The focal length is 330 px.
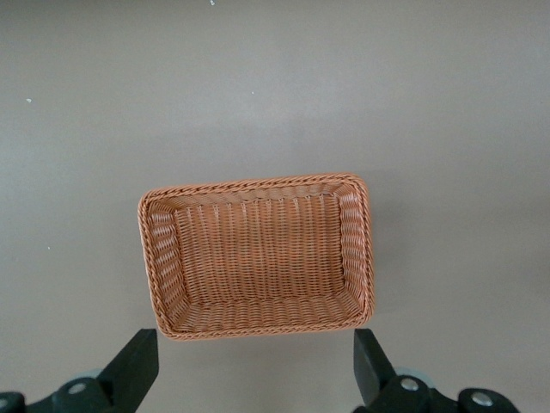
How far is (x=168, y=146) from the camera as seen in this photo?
542 millimetres

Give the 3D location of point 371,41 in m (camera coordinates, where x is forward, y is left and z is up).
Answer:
(0.515, -0.146, 0.262)

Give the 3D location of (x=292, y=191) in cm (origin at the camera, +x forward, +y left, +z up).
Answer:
(52.3, -2.3, 2.9)

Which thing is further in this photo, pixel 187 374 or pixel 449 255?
pixel 187 374

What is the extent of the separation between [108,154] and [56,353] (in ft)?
1.234

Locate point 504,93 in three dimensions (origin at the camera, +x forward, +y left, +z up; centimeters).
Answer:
(52.4, -35.9, 18.5)

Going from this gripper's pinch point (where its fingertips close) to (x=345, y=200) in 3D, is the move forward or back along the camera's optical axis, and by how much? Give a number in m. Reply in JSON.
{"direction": "forward", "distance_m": 0.368}

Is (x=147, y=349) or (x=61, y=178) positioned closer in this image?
(x=147, y=349)

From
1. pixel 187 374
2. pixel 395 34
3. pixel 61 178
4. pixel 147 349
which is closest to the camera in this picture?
pixel 147 349

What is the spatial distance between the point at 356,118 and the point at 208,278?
36.2 centimetres

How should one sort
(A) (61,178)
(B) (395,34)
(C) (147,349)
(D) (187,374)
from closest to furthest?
(C) (147,349)
(B) (395,34)
(A) (61,178)
(D) (187,374)

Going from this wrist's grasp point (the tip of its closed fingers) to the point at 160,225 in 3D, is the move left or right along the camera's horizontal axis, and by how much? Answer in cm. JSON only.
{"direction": "left", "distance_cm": 17.6}

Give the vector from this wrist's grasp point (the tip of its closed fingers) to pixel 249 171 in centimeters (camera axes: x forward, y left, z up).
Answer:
(38.3, 3.6, 12.5)

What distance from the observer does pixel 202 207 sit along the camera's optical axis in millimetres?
552

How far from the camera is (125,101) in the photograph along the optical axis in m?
0.532

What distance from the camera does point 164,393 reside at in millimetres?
611

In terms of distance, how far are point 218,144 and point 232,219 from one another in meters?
0.124

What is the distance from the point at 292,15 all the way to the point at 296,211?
0.997 feet

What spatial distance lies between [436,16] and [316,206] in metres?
0.344

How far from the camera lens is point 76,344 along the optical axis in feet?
1.955

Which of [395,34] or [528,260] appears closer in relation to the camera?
[395,34]

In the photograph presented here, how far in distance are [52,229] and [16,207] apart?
0.069m

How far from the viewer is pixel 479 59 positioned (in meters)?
0.517

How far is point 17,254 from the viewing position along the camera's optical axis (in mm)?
572

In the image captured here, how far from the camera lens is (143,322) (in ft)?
1.929

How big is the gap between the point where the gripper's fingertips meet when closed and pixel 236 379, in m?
0.509

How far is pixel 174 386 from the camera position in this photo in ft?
1.996
